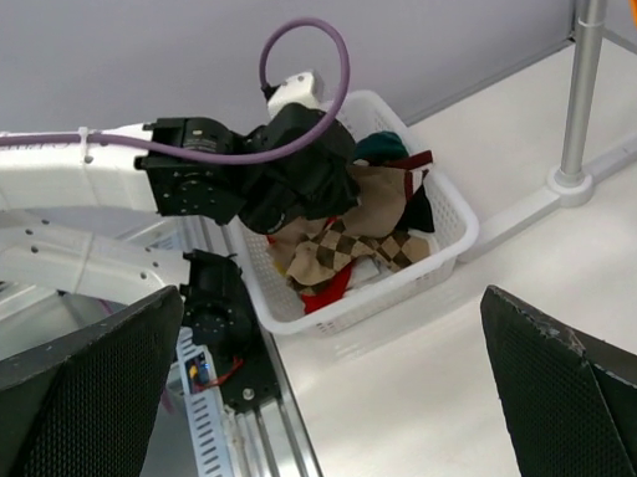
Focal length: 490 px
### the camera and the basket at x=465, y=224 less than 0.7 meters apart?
yes

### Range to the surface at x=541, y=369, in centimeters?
Roughly 10.6 centimeters from the viewpoint.

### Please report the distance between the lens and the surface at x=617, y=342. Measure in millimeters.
Looks like 501 millimeters.

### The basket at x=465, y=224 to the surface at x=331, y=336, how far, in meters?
The distance is about 0.217 meters.

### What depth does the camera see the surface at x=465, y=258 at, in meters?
Somewhere near 0.613 meters.

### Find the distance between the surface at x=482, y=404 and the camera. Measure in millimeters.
508 millimeters or so.

